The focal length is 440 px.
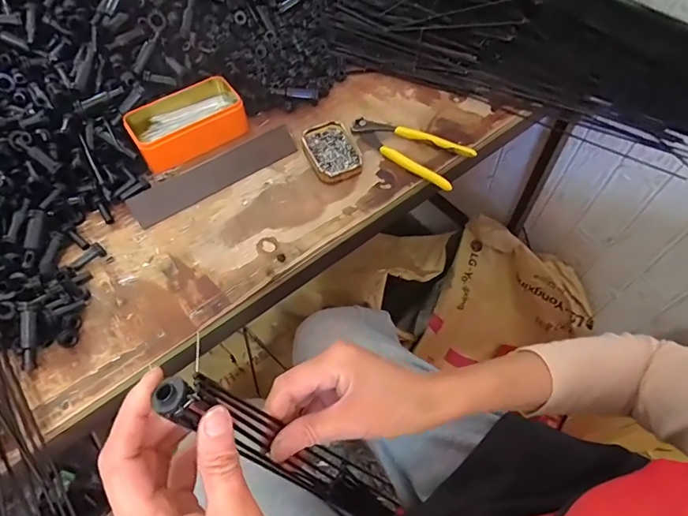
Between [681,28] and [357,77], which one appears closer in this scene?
[681,28]

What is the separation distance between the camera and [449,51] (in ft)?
2.072

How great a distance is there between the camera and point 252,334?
3.974ft

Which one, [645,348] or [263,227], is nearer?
[645,348]

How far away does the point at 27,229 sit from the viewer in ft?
1.578

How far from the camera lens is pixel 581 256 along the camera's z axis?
0.955 metres

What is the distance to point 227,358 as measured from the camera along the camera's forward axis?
1.169m

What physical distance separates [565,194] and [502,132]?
0.354m

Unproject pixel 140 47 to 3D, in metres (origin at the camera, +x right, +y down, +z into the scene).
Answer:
(-0.272, -0.280, 0.591)

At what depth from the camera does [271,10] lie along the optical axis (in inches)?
27.82

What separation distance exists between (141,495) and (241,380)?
38.21 inches

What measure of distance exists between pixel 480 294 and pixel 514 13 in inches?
24.08

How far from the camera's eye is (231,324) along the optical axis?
1.566 ft

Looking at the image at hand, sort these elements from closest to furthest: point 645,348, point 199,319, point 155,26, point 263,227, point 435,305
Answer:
point 645,348 < point 199,319 < point 263,227 < point 155,26 < point 435,305

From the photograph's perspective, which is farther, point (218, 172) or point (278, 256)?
point (218, 172)

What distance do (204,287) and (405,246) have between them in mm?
671

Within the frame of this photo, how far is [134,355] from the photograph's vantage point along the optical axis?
44.5cm

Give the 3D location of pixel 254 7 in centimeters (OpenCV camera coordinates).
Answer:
(-14.0, -39.2, 69.4)

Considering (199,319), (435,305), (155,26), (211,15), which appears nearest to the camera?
(199,319)

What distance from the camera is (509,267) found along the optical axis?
3.330 feet

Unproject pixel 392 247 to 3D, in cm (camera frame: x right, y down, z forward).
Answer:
(11.9, -2.6, 108.7)

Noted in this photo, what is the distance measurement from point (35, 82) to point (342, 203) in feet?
1.437

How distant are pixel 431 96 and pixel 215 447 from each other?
0.541m
